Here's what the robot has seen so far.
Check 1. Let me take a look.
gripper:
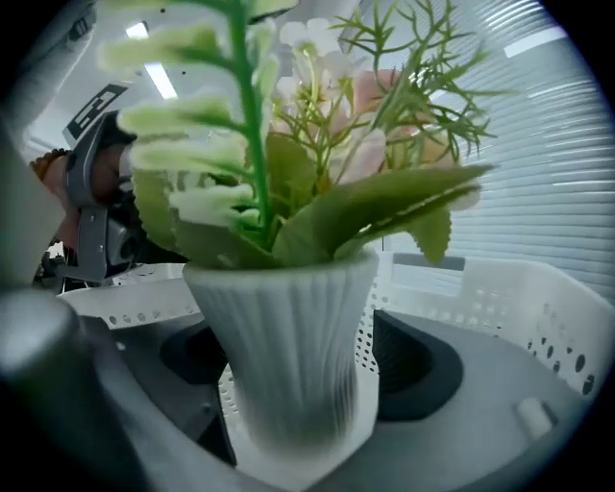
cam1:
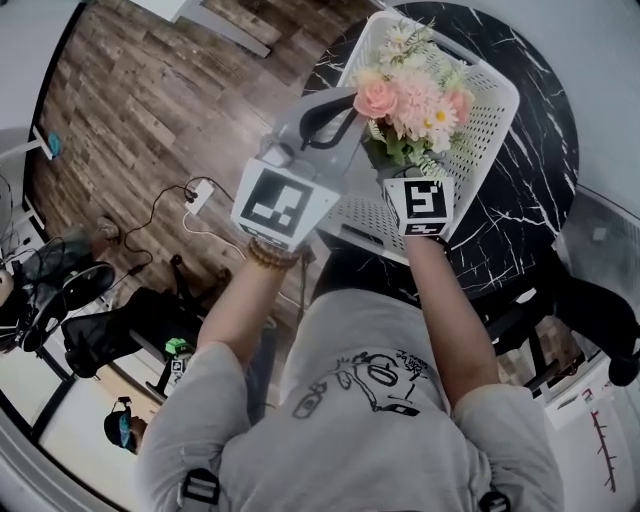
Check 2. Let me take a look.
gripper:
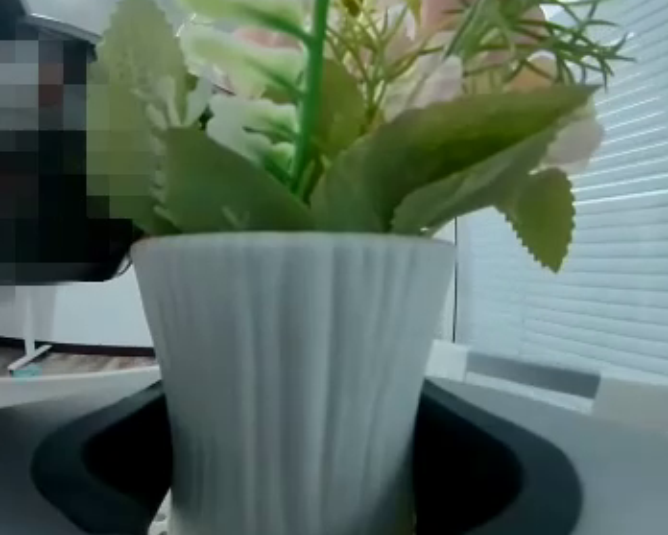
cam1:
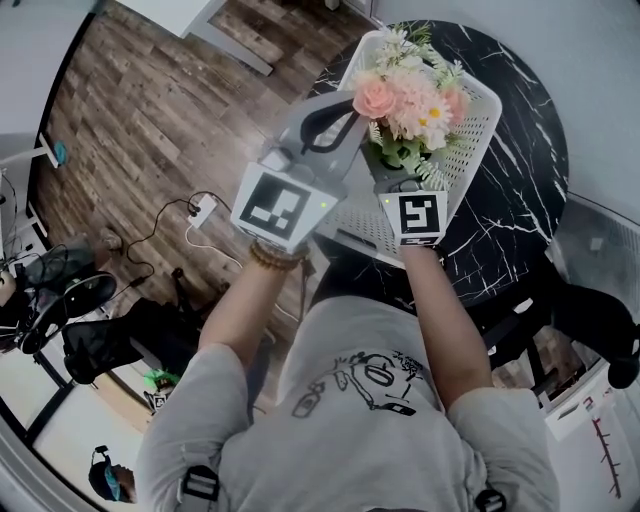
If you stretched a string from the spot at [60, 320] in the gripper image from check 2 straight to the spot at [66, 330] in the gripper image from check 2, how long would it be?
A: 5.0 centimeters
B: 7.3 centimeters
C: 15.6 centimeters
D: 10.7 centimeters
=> D: 10.7 centimeters
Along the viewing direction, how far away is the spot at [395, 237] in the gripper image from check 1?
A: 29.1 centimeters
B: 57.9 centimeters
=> B: 57.9 centimeters
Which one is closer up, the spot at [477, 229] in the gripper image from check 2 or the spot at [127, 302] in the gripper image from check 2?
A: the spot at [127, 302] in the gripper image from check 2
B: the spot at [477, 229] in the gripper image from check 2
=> B: the spot at [477, 229] in the gripper image from check 2
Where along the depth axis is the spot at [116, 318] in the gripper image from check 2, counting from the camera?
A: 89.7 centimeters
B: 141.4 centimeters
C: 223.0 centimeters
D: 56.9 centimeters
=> C: 223.0 centimeters
